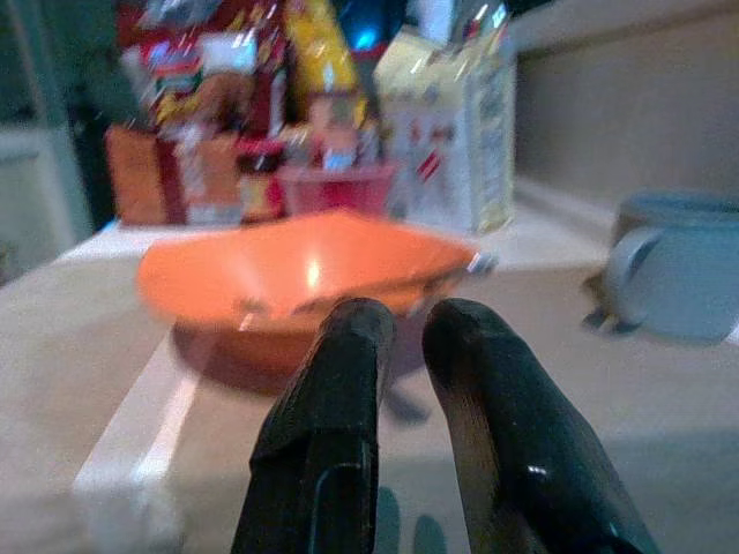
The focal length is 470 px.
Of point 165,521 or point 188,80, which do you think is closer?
point 165,521

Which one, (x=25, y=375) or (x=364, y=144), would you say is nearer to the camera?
(x=25, y=375)

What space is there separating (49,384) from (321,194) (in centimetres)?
28.2

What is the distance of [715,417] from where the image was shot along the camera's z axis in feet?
0.741

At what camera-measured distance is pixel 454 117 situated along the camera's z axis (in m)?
0.496

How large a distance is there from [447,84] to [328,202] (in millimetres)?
177

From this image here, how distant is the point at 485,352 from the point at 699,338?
0.948 ft

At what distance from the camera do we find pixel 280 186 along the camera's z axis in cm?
53.8

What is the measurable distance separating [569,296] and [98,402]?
32.9 cm

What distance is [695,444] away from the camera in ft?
0.715

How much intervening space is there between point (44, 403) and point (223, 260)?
13.4cm

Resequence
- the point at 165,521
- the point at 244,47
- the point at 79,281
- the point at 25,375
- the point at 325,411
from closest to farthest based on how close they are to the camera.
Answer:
the point at 325,411
the point at 165,521
the point at 25,375
the point at 79,281
the point at 244,47

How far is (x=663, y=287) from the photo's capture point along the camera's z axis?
0.288m

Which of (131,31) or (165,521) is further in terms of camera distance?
(131,31)

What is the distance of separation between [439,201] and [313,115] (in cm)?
17.7

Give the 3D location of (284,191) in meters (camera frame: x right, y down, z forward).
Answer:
(-0.093, -0.089, 0.491)

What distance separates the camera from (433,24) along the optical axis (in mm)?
696

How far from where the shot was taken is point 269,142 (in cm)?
55.0

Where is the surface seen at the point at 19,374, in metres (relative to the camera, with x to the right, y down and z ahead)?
(-0.213, 0.060, 0.278)

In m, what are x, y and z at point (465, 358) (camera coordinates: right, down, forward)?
(0.016, 0.014, 0.079)

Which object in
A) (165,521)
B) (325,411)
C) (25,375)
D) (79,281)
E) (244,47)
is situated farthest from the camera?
(244,47)

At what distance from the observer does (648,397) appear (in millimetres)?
241

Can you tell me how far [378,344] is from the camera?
8.2cm
